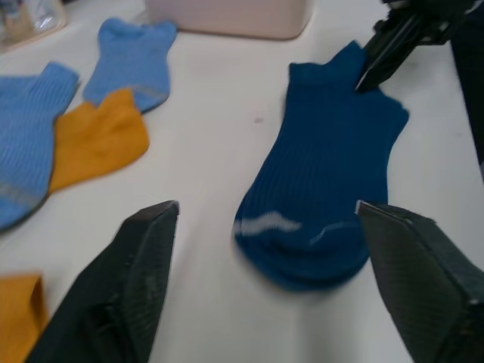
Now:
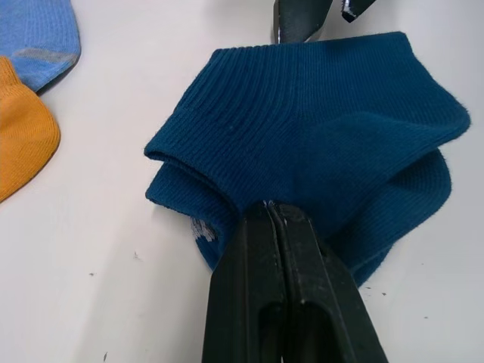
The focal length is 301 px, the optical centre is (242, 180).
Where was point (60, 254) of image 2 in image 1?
hidden
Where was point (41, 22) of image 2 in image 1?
[147, 68]
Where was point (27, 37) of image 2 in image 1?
[137, 76]
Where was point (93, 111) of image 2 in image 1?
[173, 134]
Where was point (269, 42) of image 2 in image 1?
hidden
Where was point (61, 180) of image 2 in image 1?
[145, 172]
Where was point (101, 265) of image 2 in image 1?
hidden
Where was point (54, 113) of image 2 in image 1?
[146, 130]
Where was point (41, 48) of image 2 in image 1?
[145, 86]
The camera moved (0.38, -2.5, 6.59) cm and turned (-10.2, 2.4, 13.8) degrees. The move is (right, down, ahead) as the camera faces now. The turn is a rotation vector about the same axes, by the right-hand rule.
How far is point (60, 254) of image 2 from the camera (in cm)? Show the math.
Match in image 1: hidden, so can't triangulate
Depth ≈ 11.8 cm
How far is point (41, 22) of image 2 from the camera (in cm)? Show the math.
Match in image 1: (147, 68)
Lens distortion: small
Corrected for the turn = (147, 68) rotated by (10.2, -2.4, -13.8) degrees = (91, 31)
Shift in x = 91 − 41 = 50 px
Pixels from centre = 91 − 242 = -151 px
Depth = (focal length × move right − pixels from centre × move ahead) / shift = (301 × 0.38 − (-151) × 6.59) / 50 = (114.38 − (-995.09)) / 50 = 1109.47 / 50 = 22.2 cm
